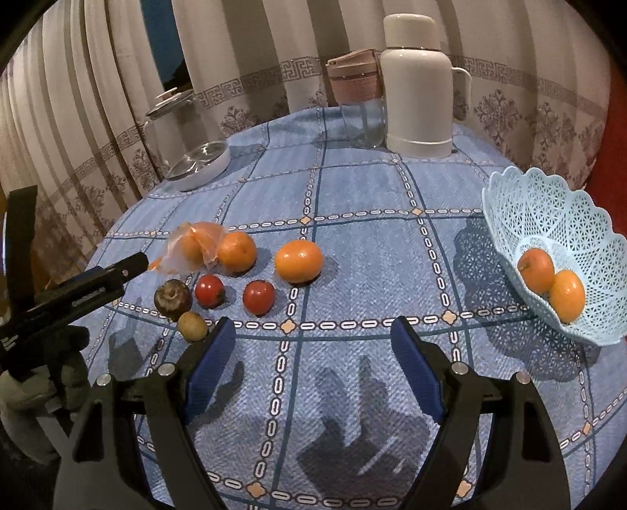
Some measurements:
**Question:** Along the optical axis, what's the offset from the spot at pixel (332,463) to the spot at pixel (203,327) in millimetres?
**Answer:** 79 mm.

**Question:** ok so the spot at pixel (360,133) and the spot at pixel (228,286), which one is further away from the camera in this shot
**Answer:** The spot at pixel (360,133).

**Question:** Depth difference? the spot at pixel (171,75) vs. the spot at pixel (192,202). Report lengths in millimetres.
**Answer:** 78 mm.

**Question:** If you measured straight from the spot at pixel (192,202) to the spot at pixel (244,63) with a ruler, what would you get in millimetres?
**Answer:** 391 mm.

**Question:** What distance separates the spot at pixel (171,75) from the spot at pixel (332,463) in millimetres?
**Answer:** 837 mm.

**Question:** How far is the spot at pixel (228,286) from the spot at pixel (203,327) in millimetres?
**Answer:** 54 mm.

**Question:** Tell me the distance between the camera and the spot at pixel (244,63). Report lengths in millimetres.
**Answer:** 436 mm.

